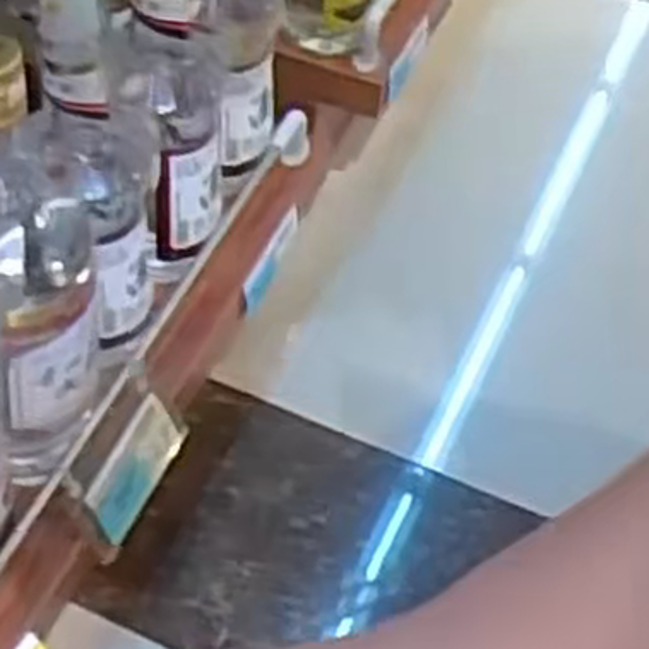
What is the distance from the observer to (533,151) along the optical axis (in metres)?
1.252

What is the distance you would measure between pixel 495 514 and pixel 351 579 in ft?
0.366

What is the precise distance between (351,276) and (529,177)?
0.230m

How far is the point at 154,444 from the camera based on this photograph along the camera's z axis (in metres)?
0.765

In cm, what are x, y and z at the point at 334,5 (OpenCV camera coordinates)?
(0.8, -23.9, 98.4)

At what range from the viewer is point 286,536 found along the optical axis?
903 millimetres

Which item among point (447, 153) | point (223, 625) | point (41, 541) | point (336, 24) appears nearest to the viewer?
point (41, 541)

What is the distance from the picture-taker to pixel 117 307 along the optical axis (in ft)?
2.452

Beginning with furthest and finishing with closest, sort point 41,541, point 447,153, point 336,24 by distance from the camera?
1. point 447,153
2. point 336,24
3. point 41,541

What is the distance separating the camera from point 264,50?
2.702 feet

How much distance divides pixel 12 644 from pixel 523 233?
671mm

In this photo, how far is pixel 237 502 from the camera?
36.10 inches

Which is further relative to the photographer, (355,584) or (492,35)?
(492,35)

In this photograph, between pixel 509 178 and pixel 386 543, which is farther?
pixel 509 178

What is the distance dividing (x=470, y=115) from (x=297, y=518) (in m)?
0.486

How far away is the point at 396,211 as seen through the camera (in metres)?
1.163

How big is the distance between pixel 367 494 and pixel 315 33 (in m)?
0.355

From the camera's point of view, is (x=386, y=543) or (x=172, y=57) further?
(x=386, y=543)

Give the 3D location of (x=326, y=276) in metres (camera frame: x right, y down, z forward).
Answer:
(0.001, -0.040, 1.099)

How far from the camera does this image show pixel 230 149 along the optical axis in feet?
2.816

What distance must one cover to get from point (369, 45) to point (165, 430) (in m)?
0.385

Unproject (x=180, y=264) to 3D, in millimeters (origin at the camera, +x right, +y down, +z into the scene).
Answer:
(-92, -38, 837)

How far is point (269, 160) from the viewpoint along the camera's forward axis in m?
0.883
